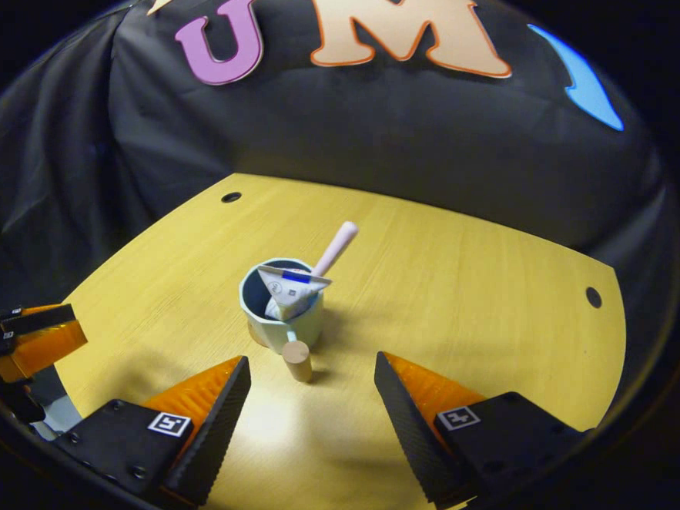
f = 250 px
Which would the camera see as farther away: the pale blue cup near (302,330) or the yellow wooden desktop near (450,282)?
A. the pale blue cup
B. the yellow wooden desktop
B

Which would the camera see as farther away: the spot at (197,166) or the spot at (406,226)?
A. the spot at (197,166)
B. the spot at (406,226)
A

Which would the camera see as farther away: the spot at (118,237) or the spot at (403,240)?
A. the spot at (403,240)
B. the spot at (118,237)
B

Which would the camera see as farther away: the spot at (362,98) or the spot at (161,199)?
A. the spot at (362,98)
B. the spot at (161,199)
B

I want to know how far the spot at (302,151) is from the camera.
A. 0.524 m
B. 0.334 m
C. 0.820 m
A

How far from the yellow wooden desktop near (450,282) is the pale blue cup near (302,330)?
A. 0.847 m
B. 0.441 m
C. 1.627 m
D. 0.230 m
D

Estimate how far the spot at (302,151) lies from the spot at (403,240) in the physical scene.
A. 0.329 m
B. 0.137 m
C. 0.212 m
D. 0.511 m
A

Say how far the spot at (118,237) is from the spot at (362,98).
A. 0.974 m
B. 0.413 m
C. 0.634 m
A

